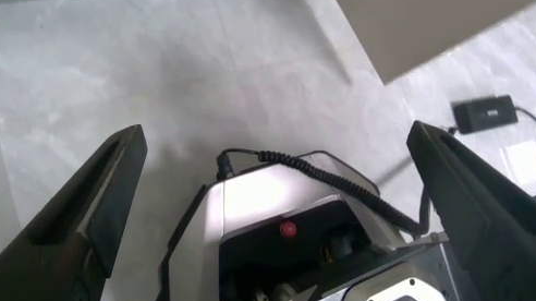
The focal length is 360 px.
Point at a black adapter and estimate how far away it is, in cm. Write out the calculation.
Pixel: (482, 113)
Edges: (481, 98), (488, 129)
Span in the image = √((488 − 481)² + (129 − 98)²) = 32 px
True span ≈ 10.2 cm
Distance = focal length × true span ÷ span in the image = 360 × 10.2 ÷ 32 = 114.7 cm
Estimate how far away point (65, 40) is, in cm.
82.4
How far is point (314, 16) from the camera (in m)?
1.023
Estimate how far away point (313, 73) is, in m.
0.998
